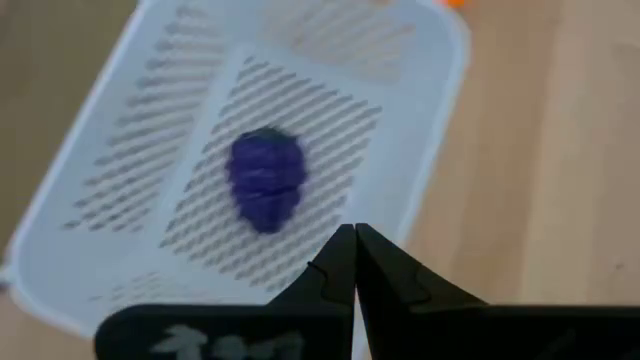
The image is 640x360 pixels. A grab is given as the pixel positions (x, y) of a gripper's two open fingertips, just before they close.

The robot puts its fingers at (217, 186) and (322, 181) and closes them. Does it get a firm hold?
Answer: Yes

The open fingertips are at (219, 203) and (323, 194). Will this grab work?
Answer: Yes

